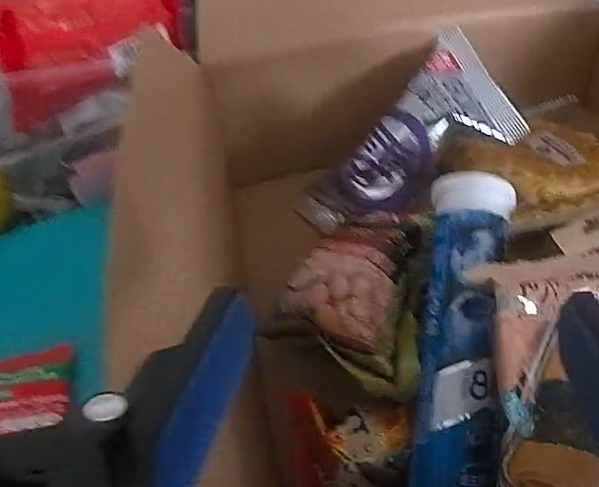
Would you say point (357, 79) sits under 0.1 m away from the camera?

no

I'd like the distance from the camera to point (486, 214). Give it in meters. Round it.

0.19 m

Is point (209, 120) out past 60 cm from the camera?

no

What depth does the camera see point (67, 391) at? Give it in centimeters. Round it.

25 cm

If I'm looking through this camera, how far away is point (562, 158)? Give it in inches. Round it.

10 in

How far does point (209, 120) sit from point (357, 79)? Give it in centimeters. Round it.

8 cm

